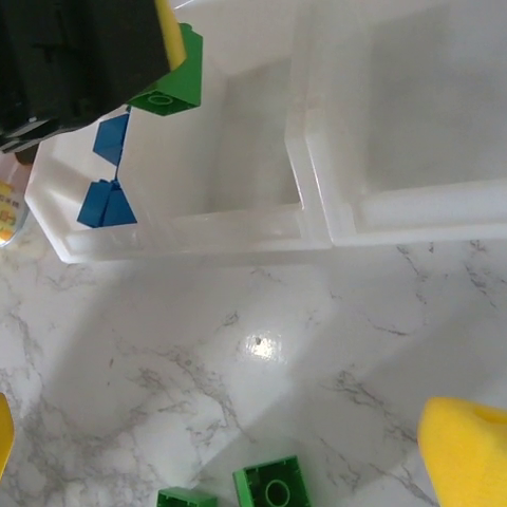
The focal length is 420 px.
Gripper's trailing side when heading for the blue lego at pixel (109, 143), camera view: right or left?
right
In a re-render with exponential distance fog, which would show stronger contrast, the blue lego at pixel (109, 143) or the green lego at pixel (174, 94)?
the green lego
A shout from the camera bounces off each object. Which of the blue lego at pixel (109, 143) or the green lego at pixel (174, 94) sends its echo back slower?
the blue lego
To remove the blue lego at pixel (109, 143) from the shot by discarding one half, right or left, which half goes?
left
